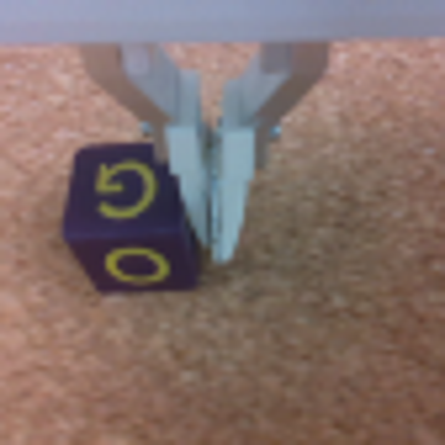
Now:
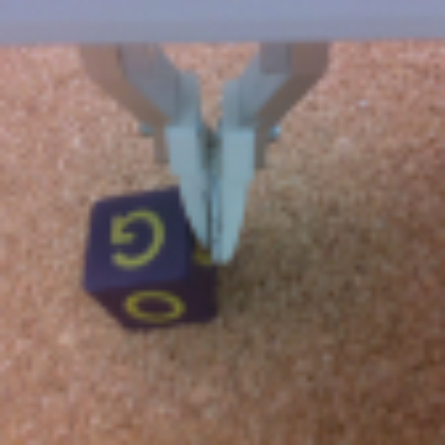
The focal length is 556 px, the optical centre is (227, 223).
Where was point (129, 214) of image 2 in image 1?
moved
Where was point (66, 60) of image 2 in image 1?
out of view
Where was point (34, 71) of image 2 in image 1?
out of view
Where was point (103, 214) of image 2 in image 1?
moved
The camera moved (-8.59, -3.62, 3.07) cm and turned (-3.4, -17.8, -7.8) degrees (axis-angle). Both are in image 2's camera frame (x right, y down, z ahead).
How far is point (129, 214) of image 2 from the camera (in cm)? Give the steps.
In image 1: it moved, so can't triangulate
Depth by eye ≈ 18.1 cm
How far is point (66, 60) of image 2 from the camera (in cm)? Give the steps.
In image 1: out of view, so can't triangulate
Depth by eye ≈ 28.5 cm
